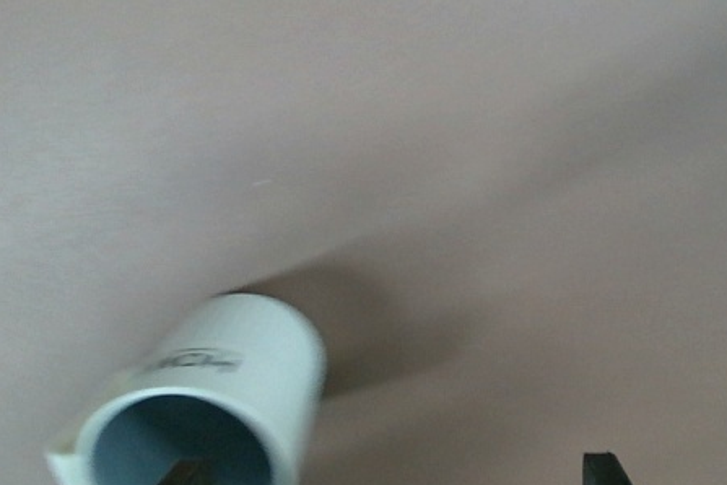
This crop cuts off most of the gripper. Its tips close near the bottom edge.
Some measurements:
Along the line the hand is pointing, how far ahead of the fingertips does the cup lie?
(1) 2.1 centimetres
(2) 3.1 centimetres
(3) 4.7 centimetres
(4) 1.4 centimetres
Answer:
3
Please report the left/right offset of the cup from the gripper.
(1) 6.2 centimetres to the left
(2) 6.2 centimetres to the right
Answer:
1
